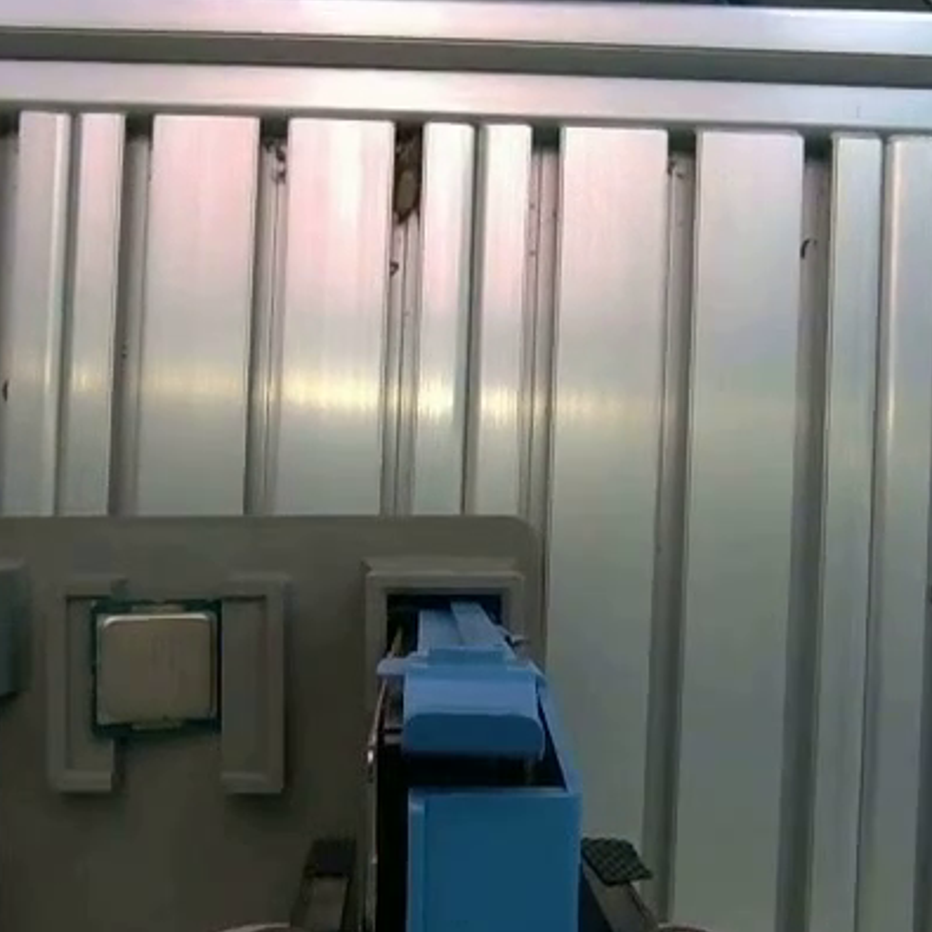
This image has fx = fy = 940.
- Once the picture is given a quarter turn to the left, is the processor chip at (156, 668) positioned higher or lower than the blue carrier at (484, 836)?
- Lower.
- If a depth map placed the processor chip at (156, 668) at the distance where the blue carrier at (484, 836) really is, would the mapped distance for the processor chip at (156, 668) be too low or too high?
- Too low.
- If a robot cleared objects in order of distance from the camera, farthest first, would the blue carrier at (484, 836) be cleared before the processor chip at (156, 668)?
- No.
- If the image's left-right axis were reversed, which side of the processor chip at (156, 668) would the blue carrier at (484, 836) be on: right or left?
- Left.
